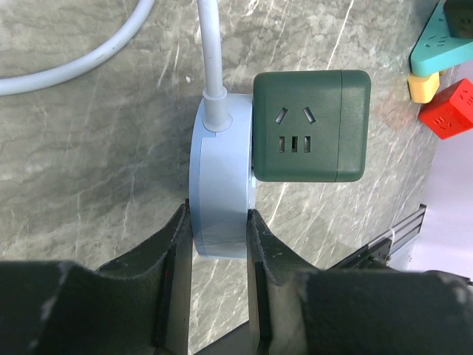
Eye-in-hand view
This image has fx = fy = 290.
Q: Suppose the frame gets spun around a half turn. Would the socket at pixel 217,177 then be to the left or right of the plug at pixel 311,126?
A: right
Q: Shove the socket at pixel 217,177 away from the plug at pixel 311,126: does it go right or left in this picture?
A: left
